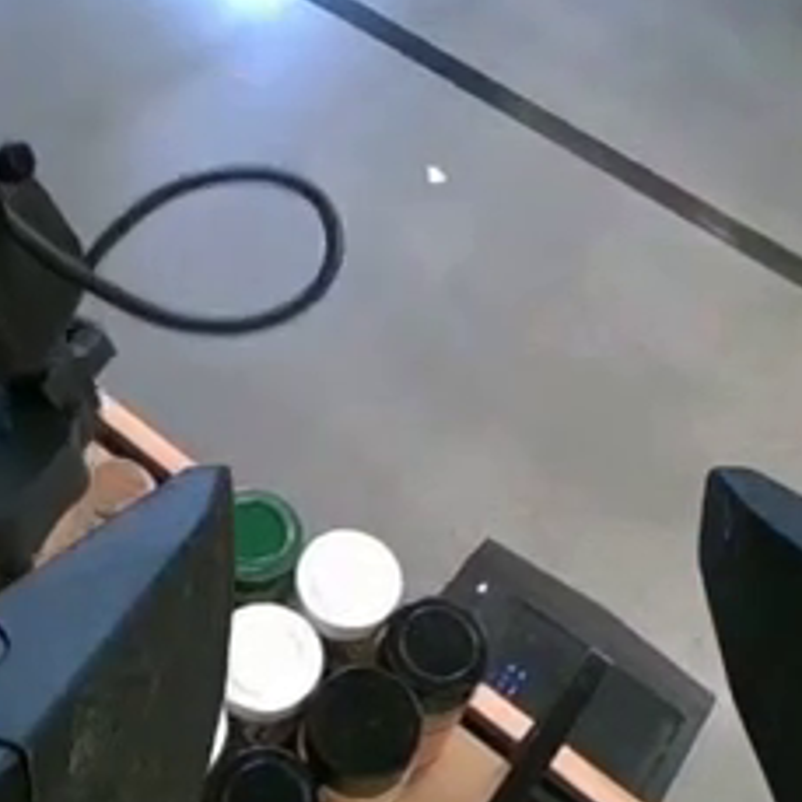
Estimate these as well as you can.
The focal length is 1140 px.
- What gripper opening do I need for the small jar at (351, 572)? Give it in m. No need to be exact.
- Approximately 0.04 m.
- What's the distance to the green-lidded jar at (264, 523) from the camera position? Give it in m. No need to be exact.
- 0.49 m or so.
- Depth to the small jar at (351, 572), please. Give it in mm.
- That's 475 mm.
